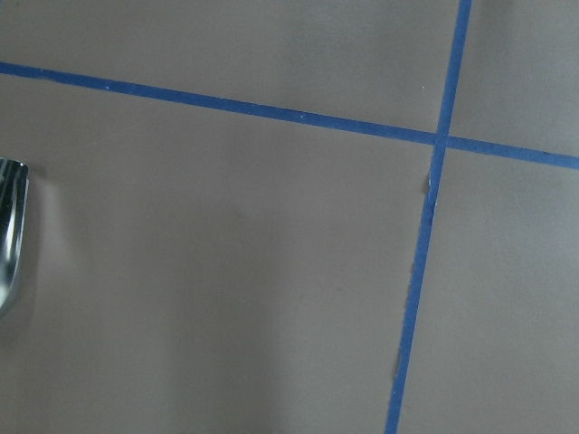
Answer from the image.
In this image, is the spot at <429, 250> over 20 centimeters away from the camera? Yes
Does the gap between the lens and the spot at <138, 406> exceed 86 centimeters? No
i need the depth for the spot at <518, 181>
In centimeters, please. About 34.9 centimeters
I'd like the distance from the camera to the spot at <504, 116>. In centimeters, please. About 34.9 centimeters
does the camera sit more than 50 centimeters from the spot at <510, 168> No
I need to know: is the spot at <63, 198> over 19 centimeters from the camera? Yes
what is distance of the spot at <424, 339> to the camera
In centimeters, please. About 35.1 centimeters
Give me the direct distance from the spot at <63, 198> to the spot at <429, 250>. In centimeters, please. About 31.5 centimeters
